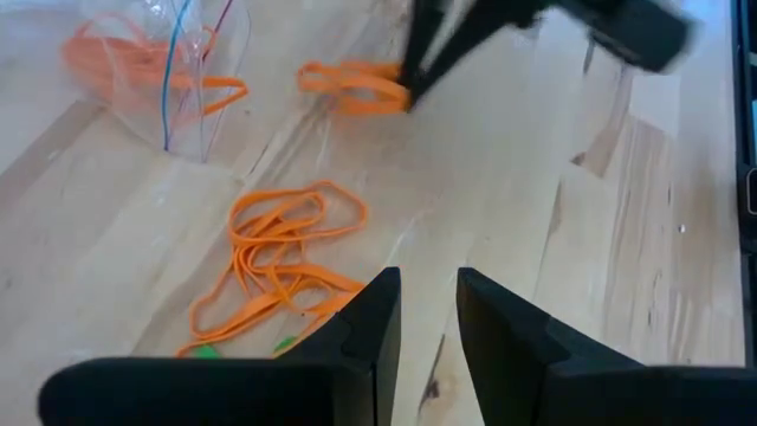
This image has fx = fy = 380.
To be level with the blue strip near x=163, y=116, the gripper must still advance 13 centimeters.
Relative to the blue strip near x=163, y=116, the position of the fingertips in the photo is lower.
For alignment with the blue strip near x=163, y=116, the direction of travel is left.
